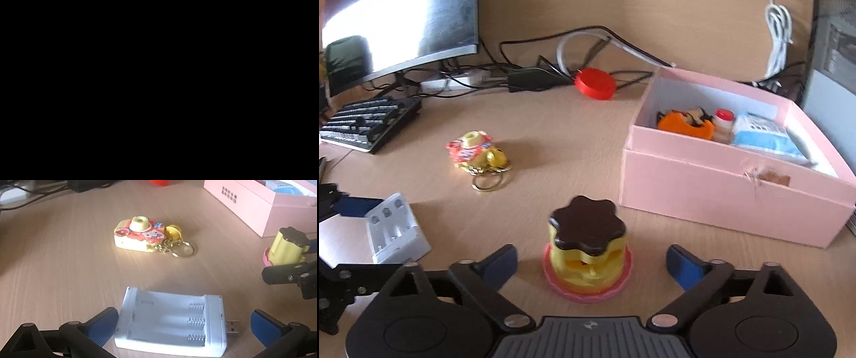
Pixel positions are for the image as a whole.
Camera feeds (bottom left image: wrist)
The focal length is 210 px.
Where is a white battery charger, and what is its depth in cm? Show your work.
Position in the image: (172, 325)
Opposite edges: (118, 317), (226, 328)
Apparent size = √((226 - 118)² + (328 - 317)²) = 109 px
Actual size ≈ 7.0 cm
Depth = focal length · actual size / apparent size = 210 · 7.0 / 109 = 13.5 cm
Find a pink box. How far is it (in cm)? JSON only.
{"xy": [268, 201], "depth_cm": 24.9}
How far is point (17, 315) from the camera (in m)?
0.13
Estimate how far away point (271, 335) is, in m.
0.10
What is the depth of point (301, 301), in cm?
18.4
